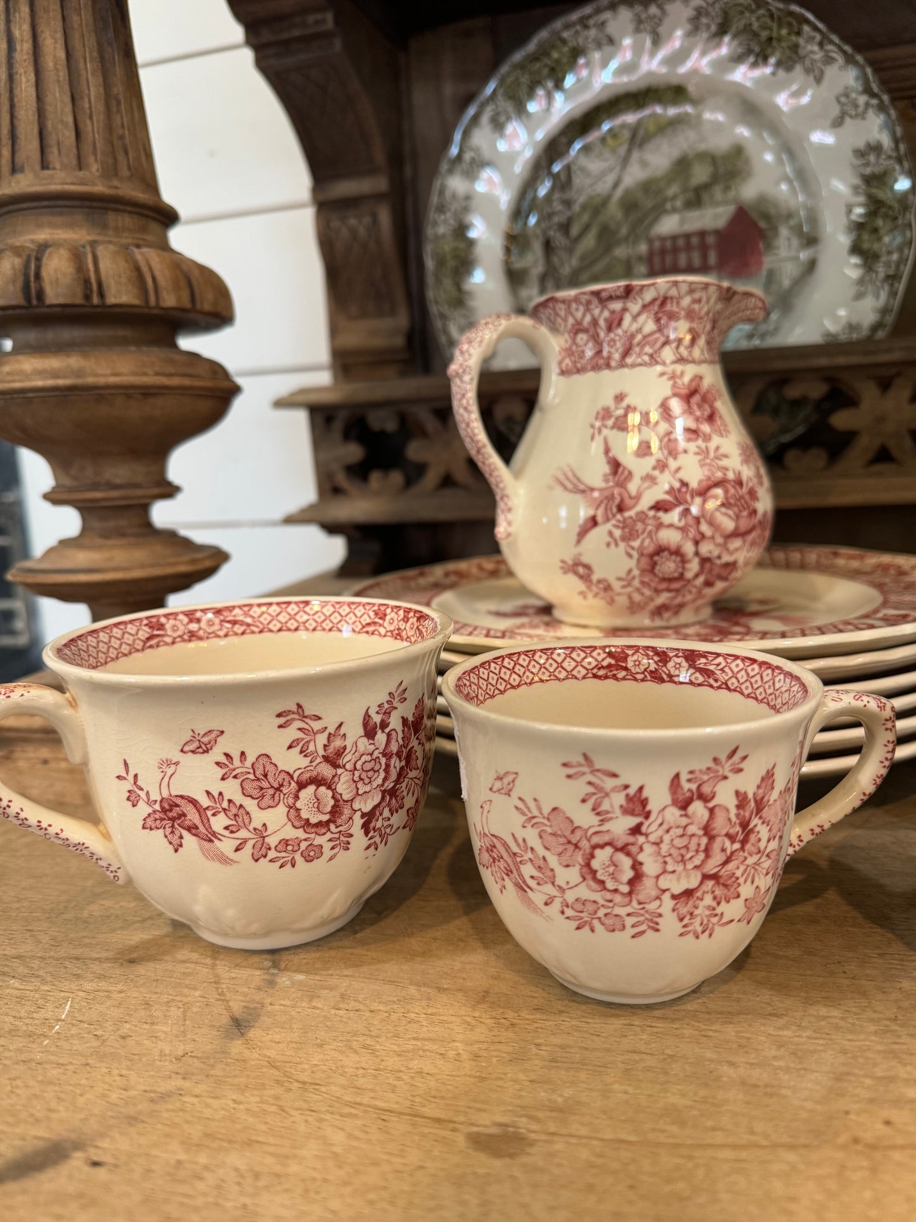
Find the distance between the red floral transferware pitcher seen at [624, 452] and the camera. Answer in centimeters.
About 43.1 centimetres

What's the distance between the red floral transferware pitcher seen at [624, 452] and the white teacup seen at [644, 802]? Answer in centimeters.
About 17.2 centimetres

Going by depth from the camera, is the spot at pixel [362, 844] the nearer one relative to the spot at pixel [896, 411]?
Yes

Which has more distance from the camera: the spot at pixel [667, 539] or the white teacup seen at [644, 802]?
The spot at pixel [667, 539]

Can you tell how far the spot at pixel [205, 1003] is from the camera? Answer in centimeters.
About 31.9 centimetres

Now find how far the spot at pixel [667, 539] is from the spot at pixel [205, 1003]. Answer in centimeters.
About 20.9 centimetres

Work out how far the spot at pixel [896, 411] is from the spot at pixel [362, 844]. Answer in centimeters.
About 31.9 centimetres

